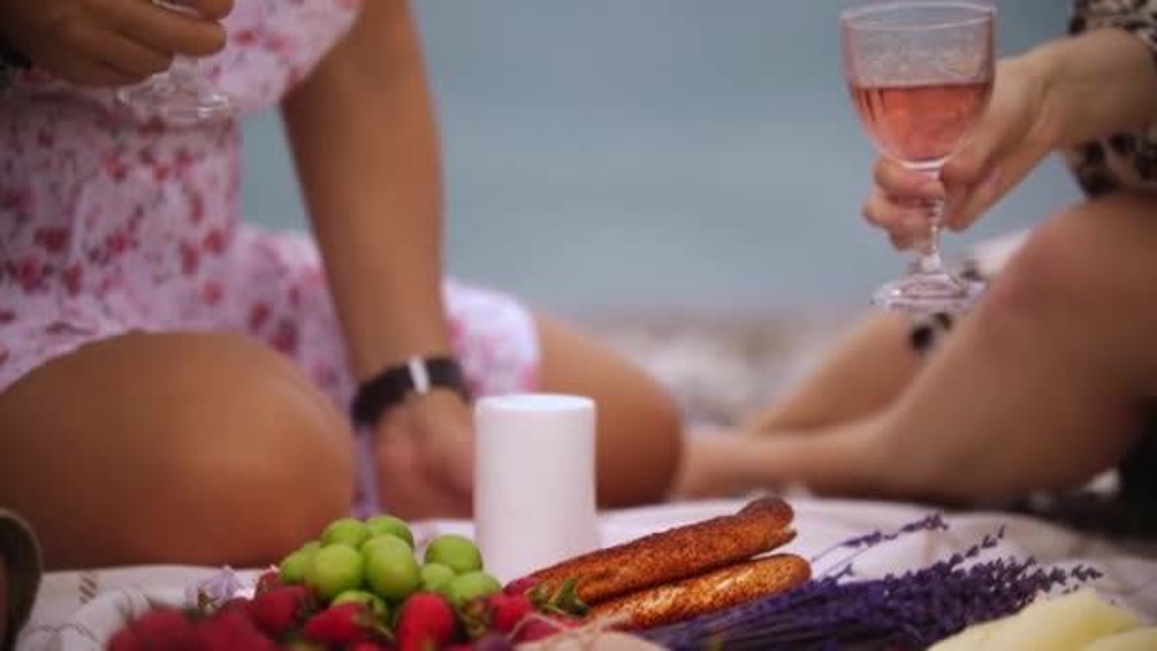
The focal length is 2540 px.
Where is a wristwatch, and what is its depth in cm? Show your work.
Position in the image: (406, 385)
Edges: (351, 406), (459, 366)
Apparent size = √((459 − 351)² + (406 − 366)²) = 115 px
True size ≈ 6.8 cm
Distance = focal length × true size / apparent size = 2540 × 6.8 / 115 = 150.2 cm
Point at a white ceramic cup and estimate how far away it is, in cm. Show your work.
Position in the image: (533, 480)
Edges: (524, 575), (539, 394)
Apparent size = √((539 − 524)² + (575 − 394)²) = 182 px
True size ≈ 8.8 cm
Distance = focal length × true size / apparent size = 2540 × 8.8 / 182 = 122.8 cm
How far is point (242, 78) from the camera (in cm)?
142.2
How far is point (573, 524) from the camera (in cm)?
124.5
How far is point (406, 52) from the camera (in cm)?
156.8
